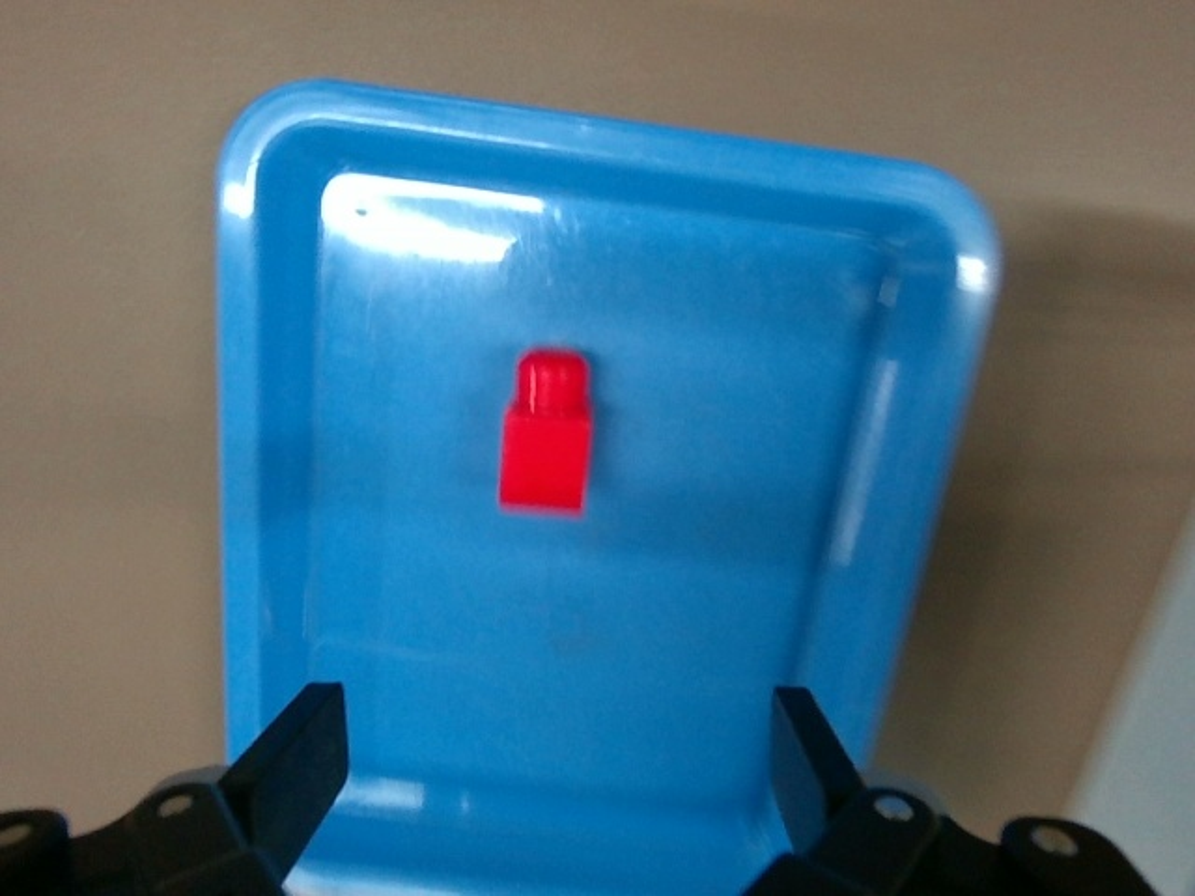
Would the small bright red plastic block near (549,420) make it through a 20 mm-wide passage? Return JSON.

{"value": false}

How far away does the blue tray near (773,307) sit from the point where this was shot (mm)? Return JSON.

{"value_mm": 276}

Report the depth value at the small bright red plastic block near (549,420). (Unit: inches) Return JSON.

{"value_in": 10.1}

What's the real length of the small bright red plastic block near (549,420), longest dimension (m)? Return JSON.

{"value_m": 0.060}

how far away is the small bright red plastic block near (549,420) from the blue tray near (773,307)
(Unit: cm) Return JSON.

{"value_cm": 9.7}

